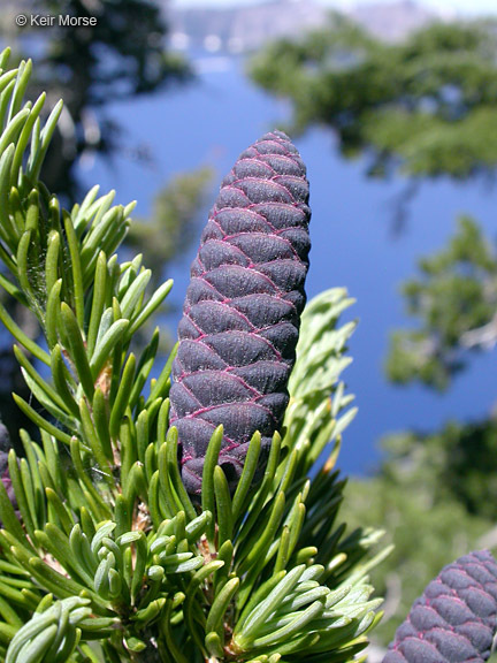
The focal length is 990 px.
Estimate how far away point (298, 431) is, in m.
0.149
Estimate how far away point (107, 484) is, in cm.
14.0
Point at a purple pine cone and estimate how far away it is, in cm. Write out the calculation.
Pixel: (243, 311)
Opposite edges: (198, 490), (277, 131)
Size in the image = sqrt((277 - 198)^2 + (490 - 131)^2) = 368 px
Real size: about 5.0 cm
Depth = focal length * real size / size in the image = 990 * 5.0 / 368 = 13.5 cm
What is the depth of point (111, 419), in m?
0.138
